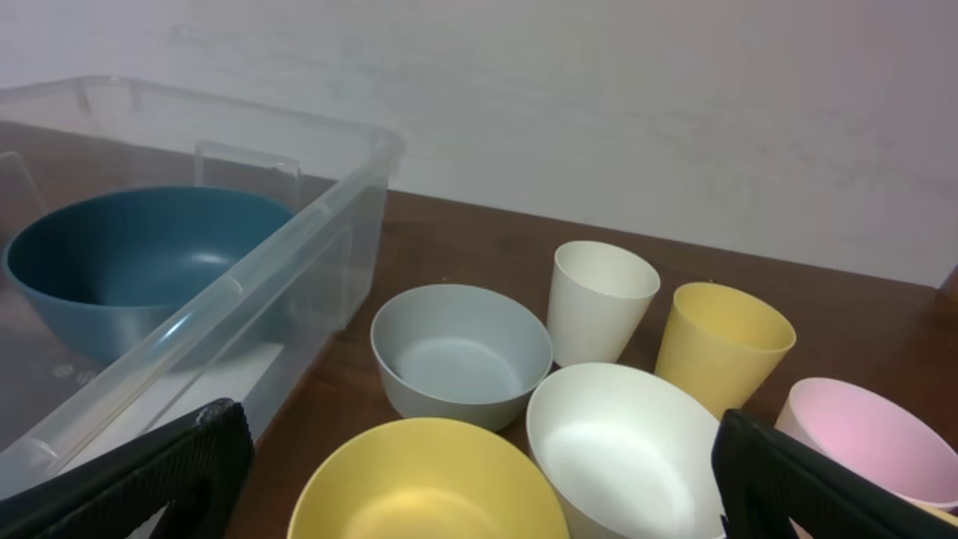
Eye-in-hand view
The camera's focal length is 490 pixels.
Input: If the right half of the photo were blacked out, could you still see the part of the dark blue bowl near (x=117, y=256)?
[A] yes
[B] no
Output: A
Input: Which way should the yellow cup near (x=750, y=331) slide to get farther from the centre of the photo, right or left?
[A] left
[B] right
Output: B
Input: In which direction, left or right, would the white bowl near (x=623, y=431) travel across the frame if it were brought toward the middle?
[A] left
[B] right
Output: A
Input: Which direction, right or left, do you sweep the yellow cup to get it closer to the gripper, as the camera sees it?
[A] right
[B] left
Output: B
